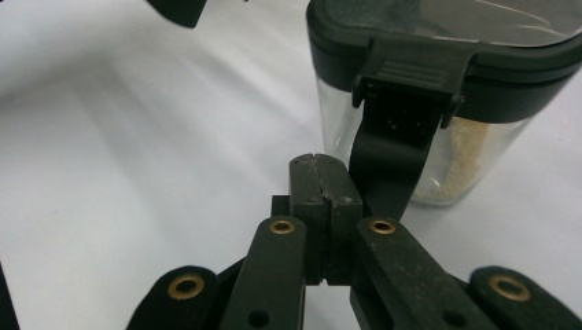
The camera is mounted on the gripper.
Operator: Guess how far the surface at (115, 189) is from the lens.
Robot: roughly 18 cm
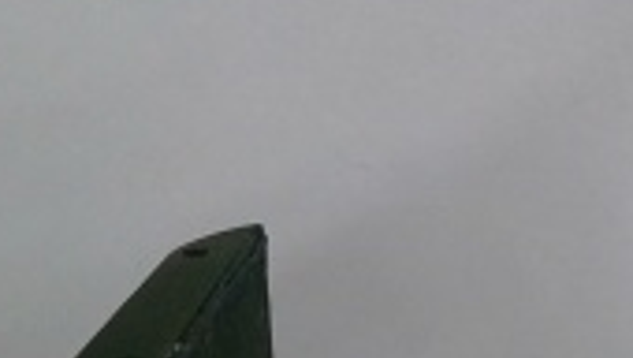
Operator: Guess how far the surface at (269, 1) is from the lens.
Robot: roughly 28 cm
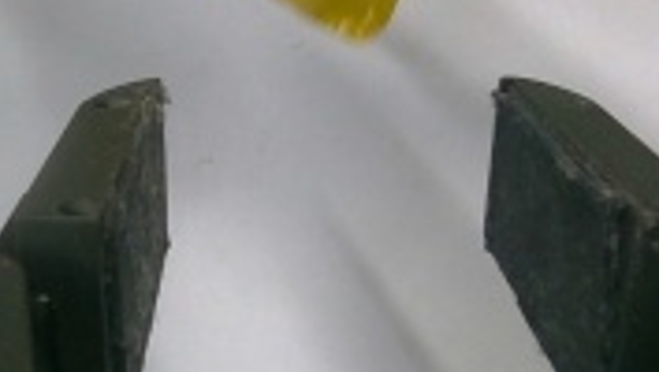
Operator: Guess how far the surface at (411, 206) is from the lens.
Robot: roughly 17 cm
